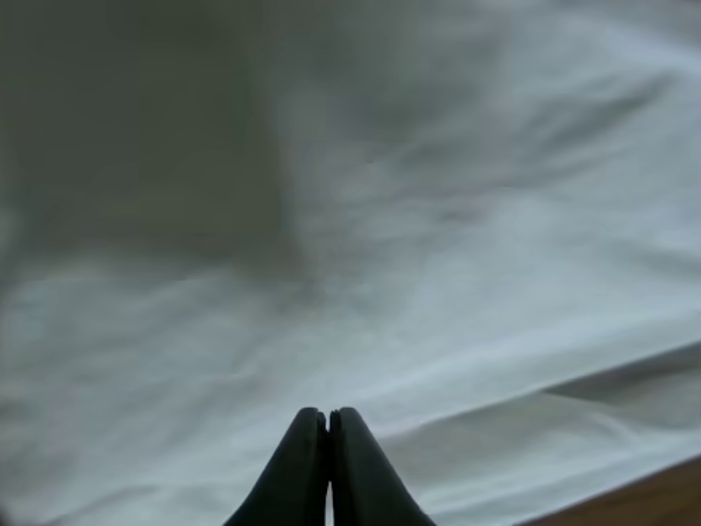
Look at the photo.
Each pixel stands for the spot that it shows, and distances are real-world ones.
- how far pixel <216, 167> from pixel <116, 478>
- Approximately 100 millimeters
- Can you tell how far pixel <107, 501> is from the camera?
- Approximately 142 millimeters
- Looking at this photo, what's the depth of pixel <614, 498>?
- Approximately 232 millimeters
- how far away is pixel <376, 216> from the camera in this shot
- Approximately 135 millimeters
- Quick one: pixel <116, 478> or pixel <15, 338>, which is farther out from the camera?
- Pixel <116, 478>
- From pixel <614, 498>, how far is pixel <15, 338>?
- Approximately 260 millimeters
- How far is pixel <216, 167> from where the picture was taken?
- Approximately 121 millimeters
